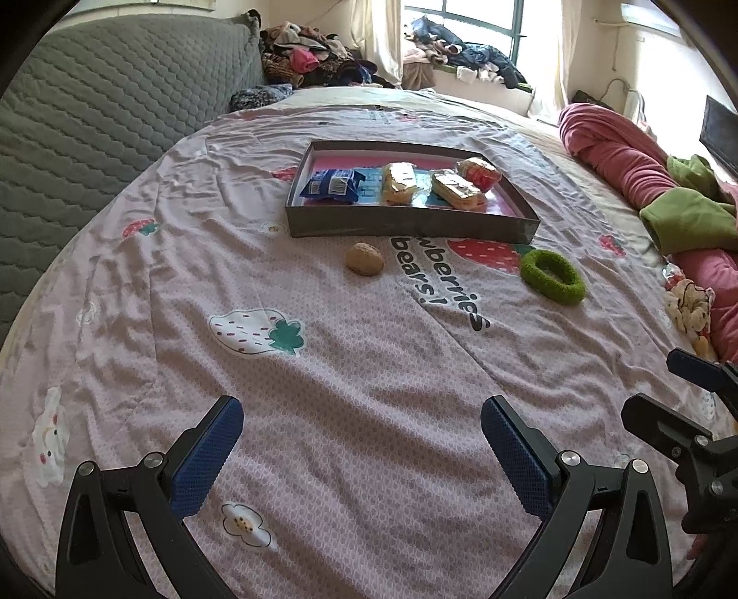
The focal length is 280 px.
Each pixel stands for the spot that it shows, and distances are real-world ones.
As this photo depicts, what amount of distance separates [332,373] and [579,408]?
0.192m

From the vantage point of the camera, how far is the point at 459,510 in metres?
0.127

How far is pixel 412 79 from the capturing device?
1887 millimetres

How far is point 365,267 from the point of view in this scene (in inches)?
10.28

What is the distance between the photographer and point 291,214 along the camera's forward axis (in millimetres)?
284

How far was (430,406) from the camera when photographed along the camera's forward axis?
17.6cm

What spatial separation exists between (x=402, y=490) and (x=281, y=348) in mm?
129

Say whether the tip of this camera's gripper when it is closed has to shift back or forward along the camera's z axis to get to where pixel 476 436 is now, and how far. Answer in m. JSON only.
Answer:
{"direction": "forward", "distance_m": 0.029}

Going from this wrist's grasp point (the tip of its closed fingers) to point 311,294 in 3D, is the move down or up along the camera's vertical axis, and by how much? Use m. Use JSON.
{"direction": "up", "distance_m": 0.054}

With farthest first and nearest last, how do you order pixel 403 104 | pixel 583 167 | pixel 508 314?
pixel 403 104 > pixel 583 167 > pixel 508 314

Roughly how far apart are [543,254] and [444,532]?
28.8 cm

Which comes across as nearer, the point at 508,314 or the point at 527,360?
the point at 527,360

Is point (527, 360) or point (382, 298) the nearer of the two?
point (527, 360)

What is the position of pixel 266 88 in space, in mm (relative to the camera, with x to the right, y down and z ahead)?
(-467, -1088, 977)

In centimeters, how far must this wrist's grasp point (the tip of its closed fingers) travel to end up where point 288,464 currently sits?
7.1

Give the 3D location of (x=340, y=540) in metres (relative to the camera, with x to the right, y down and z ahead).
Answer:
(-0.013, 0.120, 0.117)

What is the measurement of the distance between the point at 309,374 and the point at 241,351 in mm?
55

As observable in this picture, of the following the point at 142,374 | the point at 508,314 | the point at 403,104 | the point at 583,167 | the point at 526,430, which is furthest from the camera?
the point at 403,104

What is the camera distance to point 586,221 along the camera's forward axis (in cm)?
37.5

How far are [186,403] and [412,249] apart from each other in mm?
256

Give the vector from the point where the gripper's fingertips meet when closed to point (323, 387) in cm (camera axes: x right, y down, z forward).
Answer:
(-2.7, 1.2, 5.1)

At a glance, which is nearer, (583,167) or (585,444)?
(585,444)

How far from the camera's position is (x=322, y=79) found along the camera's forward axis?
1313 mm

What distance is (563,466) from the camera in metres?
0.061

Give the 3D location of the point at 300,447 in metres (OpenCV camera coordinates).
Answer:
(-0.039, 0.079, 0.155)

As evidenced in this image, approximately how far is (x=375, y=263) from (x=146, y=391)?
227 millimetres

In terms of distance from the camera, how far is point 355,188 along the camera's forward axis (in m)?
0.328
